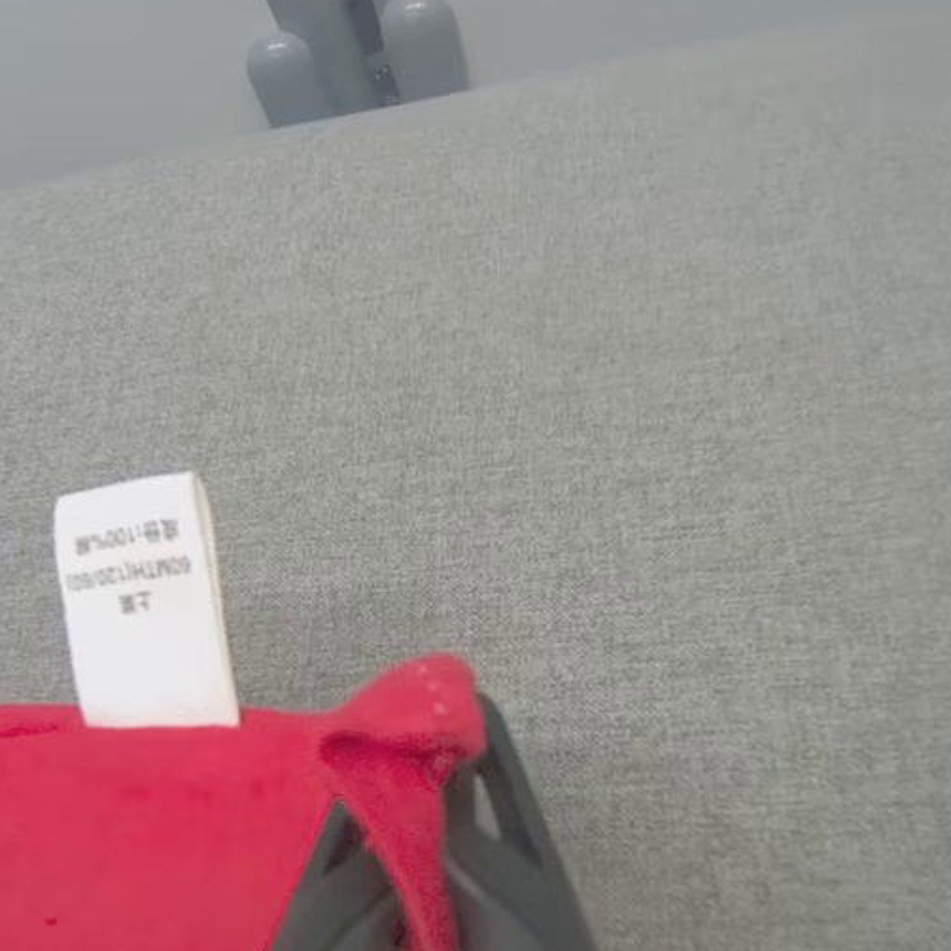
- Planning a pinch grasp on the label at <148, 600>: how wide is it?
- 0.021 m.
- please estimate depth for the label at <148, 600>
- 0.122 m.
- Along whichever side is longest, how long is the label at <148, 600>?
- 0.032 m.
